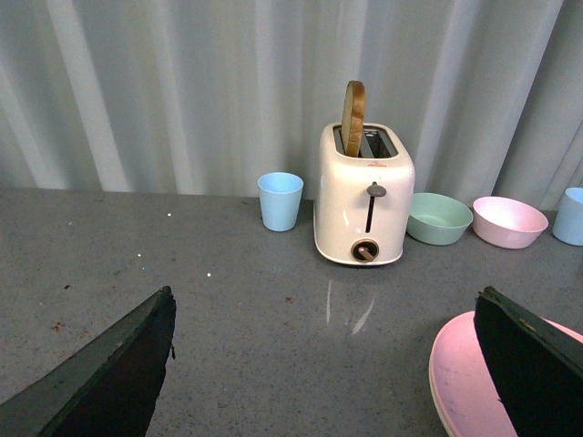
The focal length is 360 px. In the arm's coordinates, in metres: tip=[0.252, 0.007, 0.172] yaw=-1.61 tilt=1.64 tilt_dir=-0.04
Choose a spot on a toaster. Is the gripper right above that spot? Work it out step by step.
Toaster: pixel (365, 190)
Spot straight below the gripper: below the picture
Offset right in the picture ≈ 0.092 m
Offset up in the picture ≈ 0.372 m
Picture right, in the arm's axes = (cos(yaw), sin(yaw)) = (cos(-1.61), sin(-1.61)) = (-0.039, -0.999)
Picture up, in the arm's axes = (-sin(yaw), cos(yaw)) = (0.999, -0.039)
Move = offset right × picture right + offset up × picture up = 0.092 × (-0.039, -0.999) + 0.372 × (0.999, -0.039) = (0.368, -0.106) m
Target = tip + move = (0.252, 0.007) + (0.368, -0.106) = (0.620, -0.099) m
Distance to move = √(0.368² + (-0.106)²) = 0.383 m
Lined up (within 0.02 m)? 0.383 ≥ 0.02, so no
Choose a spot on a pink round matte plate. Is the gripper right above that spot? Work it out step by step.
Pink round matte plate: pixel (452, 364)
Spot straight below the gripper: below the picture
Offset right in the picture ≈ 0.175 m
Offset up in the picture ≈ 0.208 m
Picture right, in the arm's axes = (cos(yaw), sin(yaw)) = (cos(-1.61), sin(-1.61)) = (-0.039, -0.999)
Picture up, in the arm's axes = (-sin(yaw), cos(yaw)) = (0.999, -0.039)
Move = offset right × picture right + offset up × picture up = 0.175 × (-0.039, -0.999) + 0.208 × (0.999, -0.039) = (0.201, -0.183) m
Target = tip + move = (0.252, 0.007) + (0.201, -0.183) = (0.453, -0.176) m
Distance to move = √(0.201² + (-0.183)²) = 0.272 m
Lined up (within 0.02 m)? 0.272 ≥ 0.02, so no
